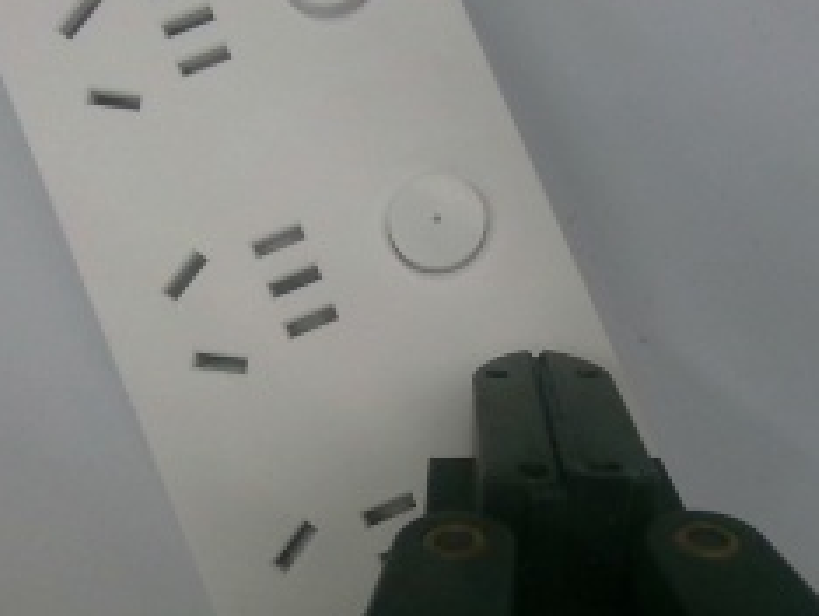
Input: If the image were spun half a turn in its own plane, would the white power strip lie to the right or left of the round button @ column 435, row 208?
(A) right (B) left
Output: (A) right
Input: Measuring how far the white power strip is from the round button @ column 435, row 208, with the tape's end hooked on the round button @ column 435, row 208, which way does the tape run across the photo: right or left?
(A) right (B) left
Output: (B) left
